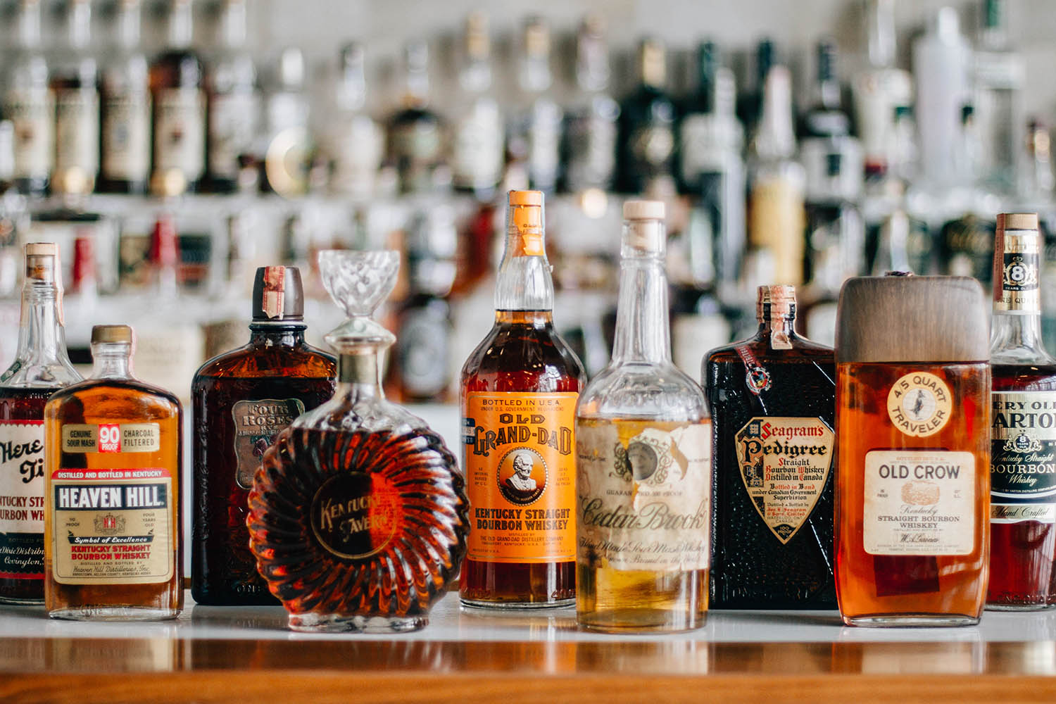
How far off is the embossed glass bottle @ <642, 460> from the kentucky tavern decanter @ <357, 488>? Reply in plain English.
Roughly 0.7 ft.
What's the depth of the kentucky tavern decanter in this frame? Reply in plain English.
4.2 ft, roughly.
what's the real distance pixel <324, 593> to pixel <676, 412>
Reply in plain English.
About 0.9 ft, straight-line.
